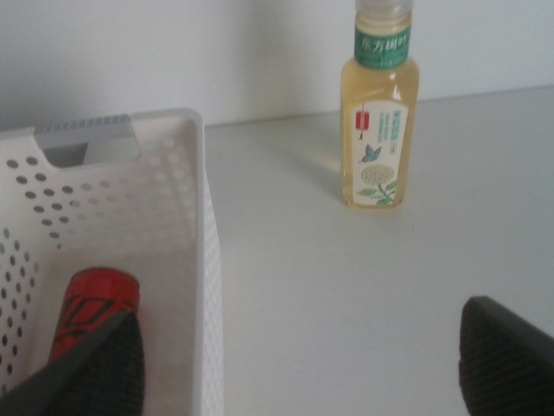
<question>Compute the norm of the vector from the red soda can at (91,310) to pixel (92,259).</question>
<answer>0.086 metres</answer>
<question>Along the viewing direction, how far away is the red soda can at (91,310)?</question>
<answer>0.394 metres</answer>
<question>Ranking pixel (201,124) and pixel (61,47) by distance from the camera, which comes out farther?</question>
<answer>pixel (61,47)</answer>
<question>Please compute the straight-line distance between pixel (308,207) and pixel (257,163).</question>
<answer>0.084 metres</answer>
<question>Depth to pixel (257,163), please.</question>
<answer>0.550 metres</answer>
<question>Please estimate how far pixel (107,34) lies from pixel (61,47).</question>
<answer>0.048 metres</answer>
